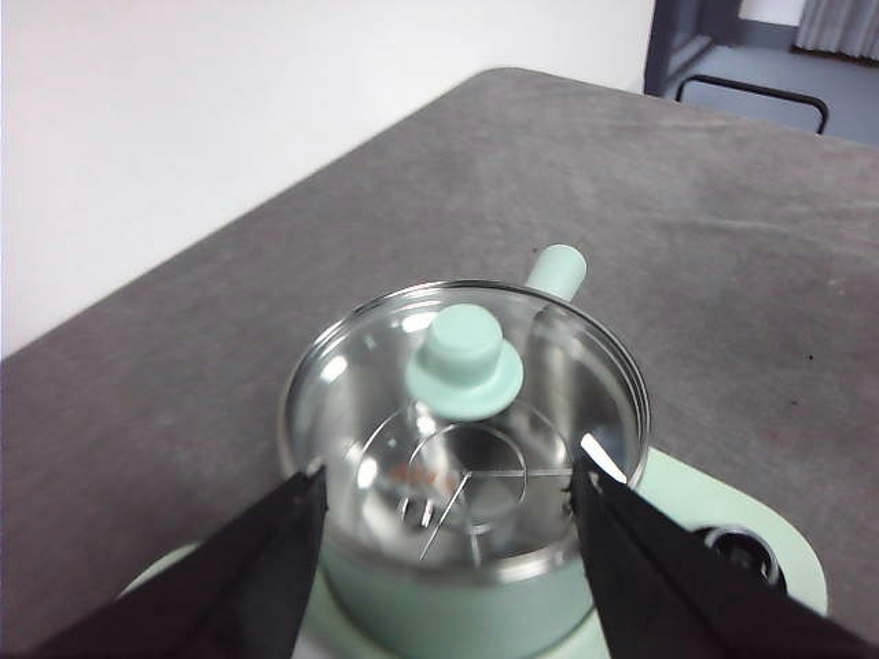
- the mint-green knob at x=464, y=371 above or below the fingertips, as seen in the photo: above
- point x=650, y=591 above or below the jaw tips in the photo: below
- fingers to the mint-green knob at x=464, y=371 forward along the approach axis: 12.1 centimeters
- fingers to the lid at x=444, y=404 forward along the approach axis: 12.0 centimeters
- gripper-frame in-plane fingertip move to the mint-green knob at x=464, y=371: right by 0.5 centimeters; down by 3.1 centimeters
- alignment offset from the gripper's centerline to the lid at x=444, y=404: left by 0.3 centimeters; down by 4.5 centimeters
